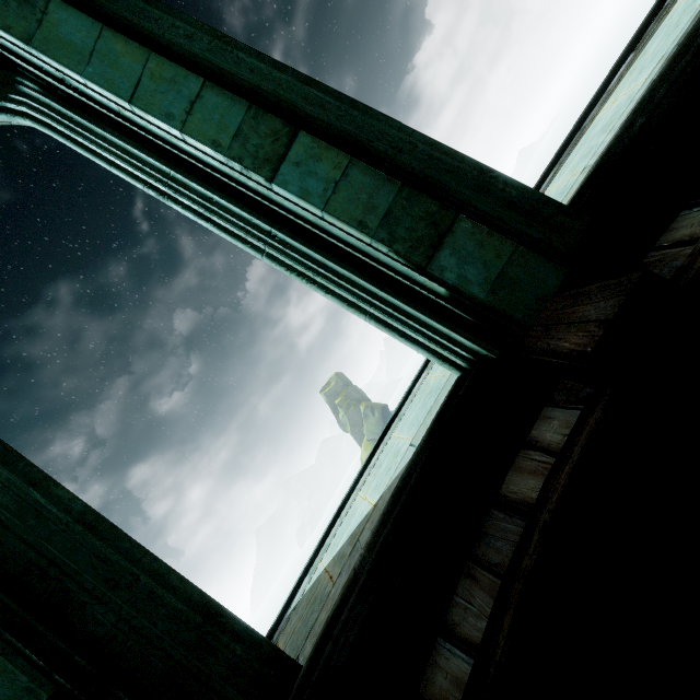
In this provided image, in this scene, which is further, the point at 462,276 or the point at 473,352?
the point at 473,352

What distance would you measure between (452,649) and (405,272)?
2.23 metres

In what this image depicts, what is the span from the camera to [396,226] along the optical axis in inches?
88.2

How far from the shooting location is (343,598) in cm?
221

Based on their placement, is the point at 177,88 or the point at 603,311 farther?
the point at 177,88

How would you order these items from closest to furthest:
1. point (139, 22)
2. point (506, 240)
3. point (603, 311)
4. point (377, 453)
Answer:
point (603, 311)
point (506, 240)
point (139, 22)
point (377, 453)

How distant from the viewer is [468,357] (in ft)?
8.50

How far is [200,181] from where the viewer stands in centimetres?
280

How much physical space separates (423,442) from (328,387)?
2928 inches

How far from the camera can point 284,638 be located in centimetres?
385

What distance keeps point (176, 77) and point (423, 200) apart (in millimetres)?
1951

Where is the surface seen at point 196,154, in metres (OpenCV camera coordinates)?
(-1.14, -1.45, 2.60)

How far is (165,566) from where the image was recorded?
7.34 ft

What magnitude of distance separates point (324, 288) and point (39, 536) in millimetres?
2407

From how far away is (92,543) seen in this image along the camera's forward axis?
2164mm

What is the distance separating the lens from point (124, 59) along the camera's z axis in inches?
98.5

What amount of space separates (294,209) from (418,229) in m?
0.90

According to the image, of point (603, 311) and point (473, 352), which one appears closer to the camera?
point (603, 311)

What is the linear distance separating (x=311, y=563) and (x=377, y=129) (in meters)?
5.67

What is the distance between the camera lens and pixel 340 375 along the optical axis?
75938 millimetres

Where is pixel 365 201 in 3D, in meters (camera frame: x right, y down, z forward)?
(0.10, -0.96, 2.27)

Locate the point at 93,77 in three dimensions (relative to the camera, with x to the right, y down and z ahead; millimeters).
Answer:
(-1862, -1981, 2541)

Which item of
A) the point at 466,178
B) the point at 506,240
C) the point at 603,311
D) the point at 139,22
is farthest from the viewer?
the point at 139,22
